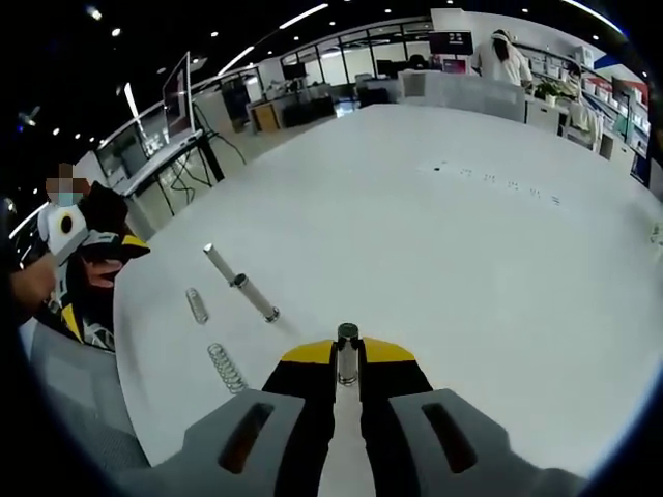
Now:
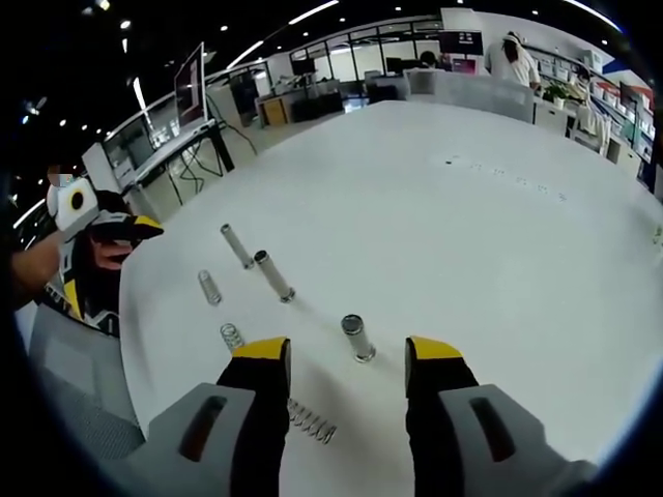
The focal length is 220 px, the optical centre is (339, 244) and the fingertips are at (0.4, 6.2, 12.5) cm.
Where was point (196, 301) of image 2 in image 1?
[184, 320]
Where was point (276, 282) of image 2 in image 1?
[259, 302]
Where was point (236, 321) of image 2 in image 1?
[223, 341]
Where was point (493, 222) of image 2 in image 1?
[483, 230]
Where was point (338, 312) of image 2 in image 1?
[322, 331]
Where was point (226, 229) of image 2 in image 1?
[209, 249]
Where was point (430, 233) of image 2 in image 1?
[417, 245]
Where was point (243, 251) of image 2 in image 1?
[228, 269]
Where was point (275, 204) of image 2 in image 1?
[261, 218]
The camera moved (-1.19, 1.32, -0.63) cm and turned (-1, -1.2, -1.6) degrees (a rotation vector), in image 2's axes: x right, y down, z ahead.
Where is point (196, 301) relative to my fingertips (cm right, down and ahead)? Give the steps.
Match in image 1: (184, 320)
Lens distortion: too large to triangulate
Depth by eye: about 21.7 cm
Right of the camera: about -17.3 cm
Down from the camera: about 6.9 cm
Offset = (right, down, depth) - fingertips = (-17.3, 6.9, 21.7) - (0.4, 6.2, 12.5) = (-17.7, 0.7, 9.2) cm
Would the fingertips close on that exact spot? no
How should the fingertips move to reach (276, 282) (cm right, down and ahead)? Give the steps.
Match in image 1: (259, 302)
Lens distortion: too large to triangulate
Depth by eye: about 17.9 cm
Right of the camera: about -5.4 cm
Down from the camera: about 3.2 cm
Offset = (right, down, depth) - fingertips = (-5.4, 3.2, 17.9) - (0.4, 6.2, 12.5) = (-5.8, -3.0, 5.4) cm
Would the fingertips close on that exact spot? no
